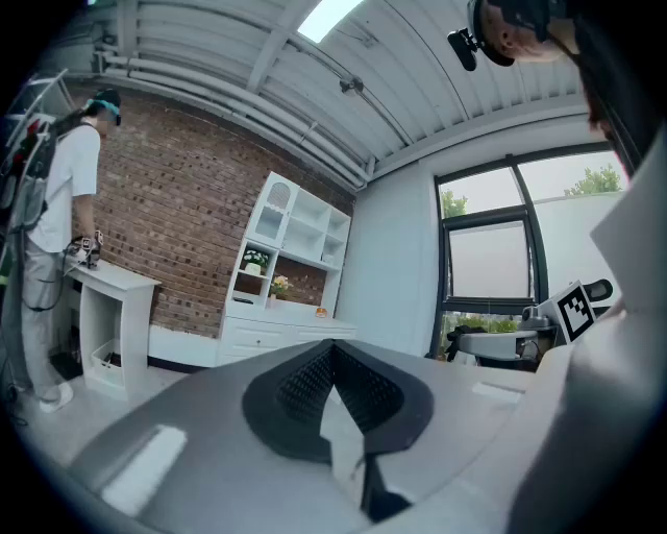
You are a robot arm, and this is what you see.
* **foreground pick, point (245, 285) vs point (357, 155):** point (245, 285)
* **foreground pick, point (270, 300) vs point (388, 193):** point (270, 300)
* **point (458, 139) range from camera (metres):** 1.20
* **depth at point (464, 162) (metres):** 1.35
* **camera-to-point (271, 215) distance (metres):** 1.29
